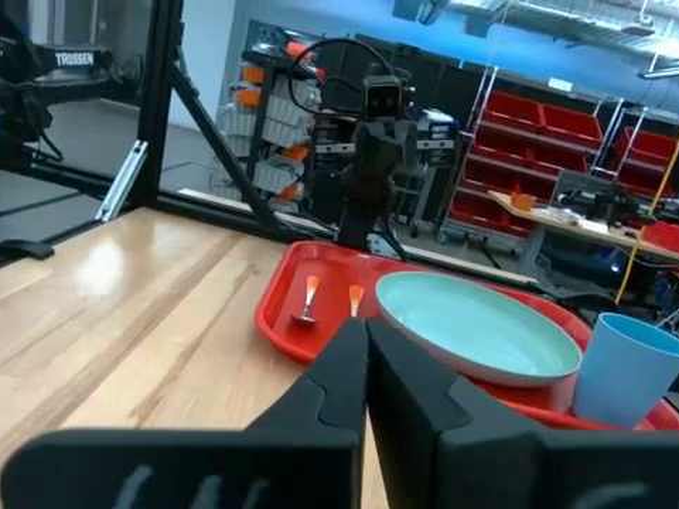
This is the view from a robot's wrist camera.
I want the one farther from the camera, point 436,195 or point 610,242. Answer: Point 436,195.
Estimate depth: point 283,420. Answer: Around 0.06 metres.
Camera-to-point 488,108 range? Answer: Around 4.01 metres.
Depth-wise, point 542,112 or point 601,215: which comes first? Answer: Point 601,215.
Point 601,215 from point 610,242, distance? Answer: Around 0.27 metres.
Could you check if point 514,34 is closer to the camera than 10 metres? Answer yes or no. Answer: Yes.
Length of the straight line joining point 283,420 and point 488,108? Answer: Around 4.34 metres.
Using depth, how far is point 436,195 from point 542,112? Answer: Around 1.11 metres.
